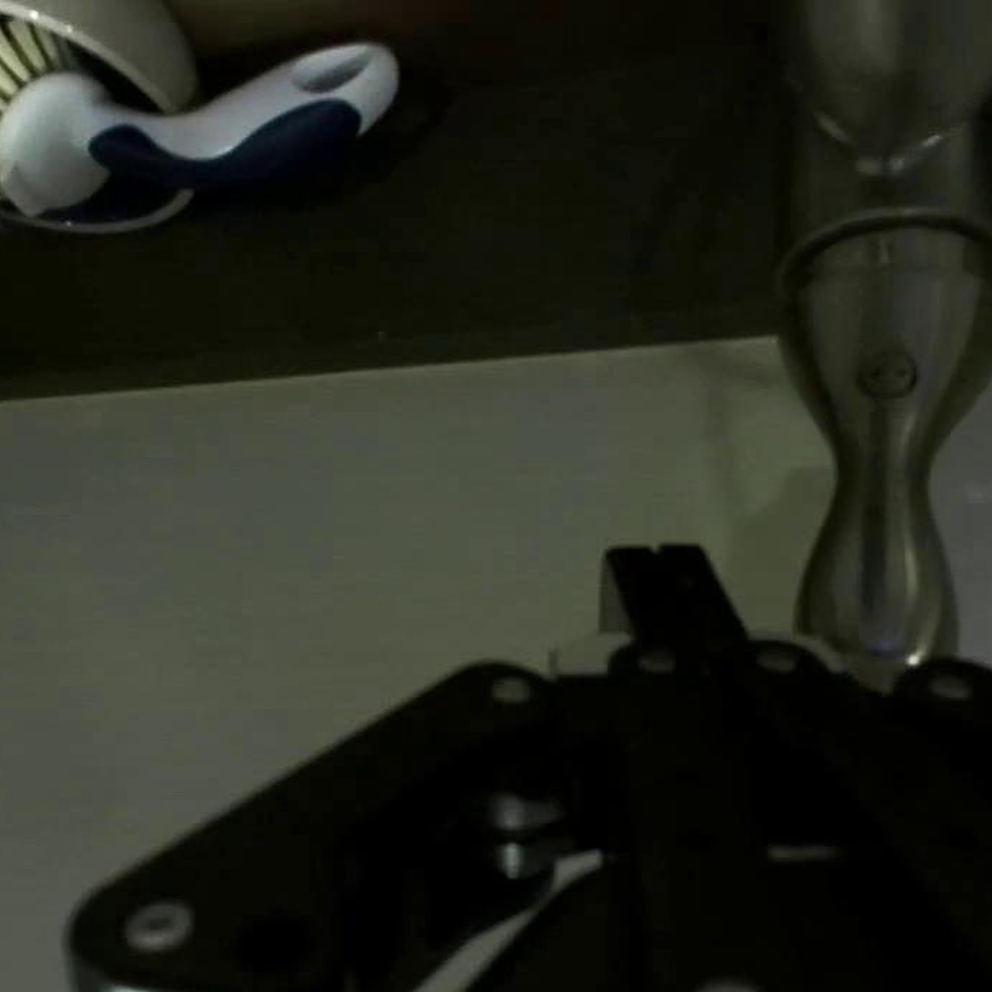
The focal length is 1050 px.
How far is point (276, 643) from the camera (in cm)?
39.1
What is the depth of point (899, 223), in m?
0.224
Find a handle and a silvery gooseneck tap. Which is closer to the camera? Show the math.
Handle: at (289, 119), depth ≈ 35.3 cm
Silvery gooseneck tap: at (892, 298), depth ≈ 22.0 cm
Comparison: 22.0 < 35.3
Closer to the camera: silvery gooseneck tap
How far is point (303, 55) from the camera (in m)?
0.387
